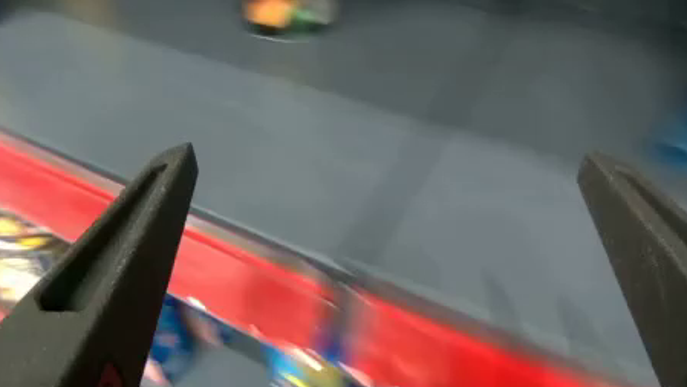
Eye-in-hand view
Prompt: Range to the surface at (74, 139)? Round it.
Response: 12 inches

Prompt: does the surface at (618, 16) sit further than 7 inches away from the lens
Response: yes

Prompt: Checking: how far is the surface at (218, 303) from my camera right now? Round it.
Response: 10 inches

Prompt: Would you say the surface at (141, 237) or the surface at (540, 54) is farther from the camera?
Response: the surface at (540, 54)

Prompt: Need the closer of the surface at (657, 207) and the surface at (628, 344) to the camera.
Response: the surface at (657, 207)

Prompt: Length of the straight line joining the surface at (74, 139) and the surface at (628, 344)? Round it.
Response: 12 inches

